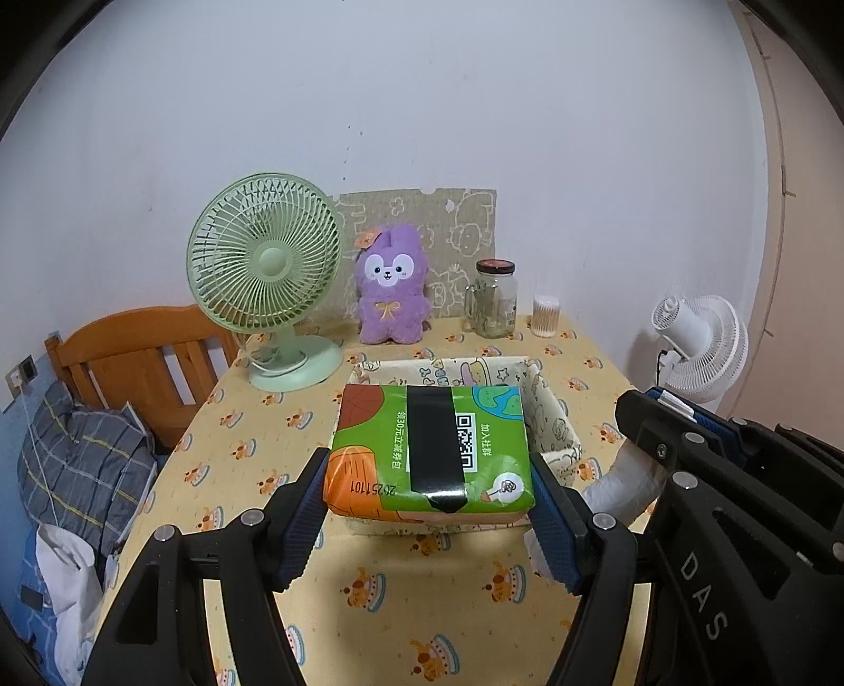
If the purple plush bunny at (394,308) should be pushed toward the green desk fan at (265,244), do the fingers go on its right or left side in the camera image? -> right
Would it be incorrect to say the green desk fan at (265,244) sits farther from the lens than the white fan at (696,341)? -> yes
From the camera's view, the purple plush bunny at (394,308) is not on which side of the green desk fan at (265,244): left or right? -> left
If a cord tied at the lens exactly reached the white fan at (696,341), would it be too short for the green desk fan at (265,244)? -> no
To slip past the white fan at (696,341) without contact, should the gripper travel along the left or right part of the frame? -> left
